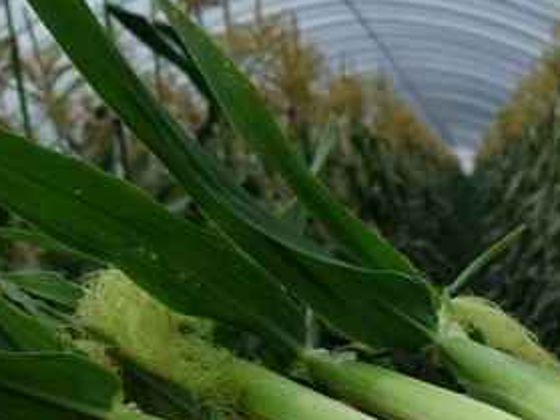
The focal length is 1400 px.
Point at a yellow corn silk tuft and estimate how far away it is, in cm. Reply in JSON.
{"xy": [157, 338], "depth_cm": 54.5}
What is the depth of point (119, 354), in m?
0.55
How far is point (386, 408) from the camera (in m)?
0.54
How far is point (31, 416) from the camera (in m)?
0.51
